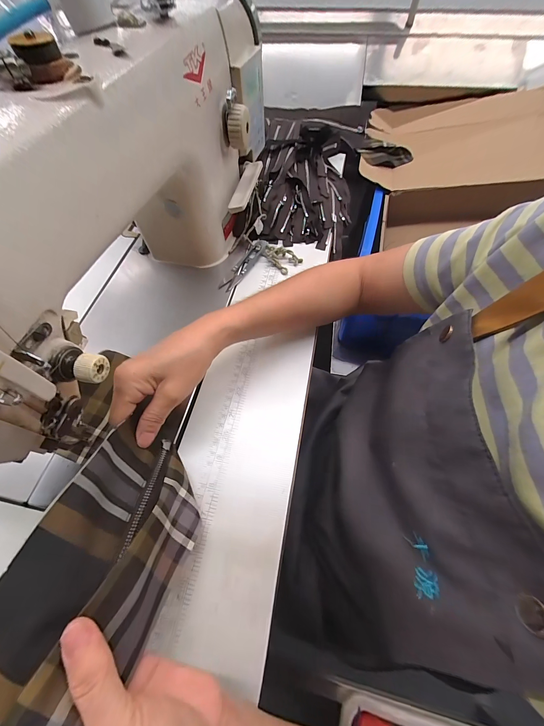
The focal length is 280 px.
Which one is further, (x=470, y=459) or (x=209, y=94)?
(x=209, y=94)

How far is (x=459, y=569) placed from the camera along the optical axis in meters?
0.164

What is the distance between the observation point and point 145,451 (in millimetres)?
239

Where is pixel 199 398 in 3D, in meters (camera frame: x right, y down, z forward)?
(-0.080, 0.040, 0.304)

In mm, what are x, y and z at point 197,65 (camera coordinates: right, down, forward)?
(-71, -282, 261)

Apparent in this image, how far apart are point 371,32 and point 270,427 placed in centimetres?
104.8

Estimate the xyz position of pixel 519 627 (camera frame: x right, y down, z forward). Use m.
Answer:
(0.121, 0.129, 0.134)

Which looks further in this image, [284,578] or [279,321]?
[284,578]

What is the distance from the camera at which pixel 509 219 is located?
219 millimetres

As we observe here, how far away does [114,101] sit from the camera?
0.192m

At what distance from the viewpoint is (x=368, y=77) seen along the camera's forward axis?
0.686 metres

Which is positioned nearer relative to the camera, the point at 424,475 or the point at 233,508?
the point at 424,475

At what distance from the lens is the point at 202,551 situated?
0.241 m

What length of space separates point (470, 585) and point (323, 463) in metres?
0.242

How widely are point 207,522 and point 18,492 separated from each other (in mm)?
186

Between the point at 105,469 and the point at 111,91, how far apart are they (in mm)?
259

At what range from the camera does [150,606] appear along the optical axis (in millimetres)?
181

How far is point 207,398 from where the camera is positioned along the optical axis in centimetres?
30.6

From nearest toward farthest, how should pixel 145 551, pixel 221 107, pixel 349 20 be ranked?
pixel 145 551 < pixel 221 107 < pixel 349 20

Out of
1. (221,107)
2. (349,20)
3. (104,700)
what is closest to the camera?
(104,700)

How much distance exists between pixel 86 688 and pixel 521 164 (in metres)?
1.150

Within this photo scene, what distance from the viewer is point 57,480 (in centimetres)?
26.8

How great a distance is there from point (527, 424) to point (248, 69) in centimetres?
46.4
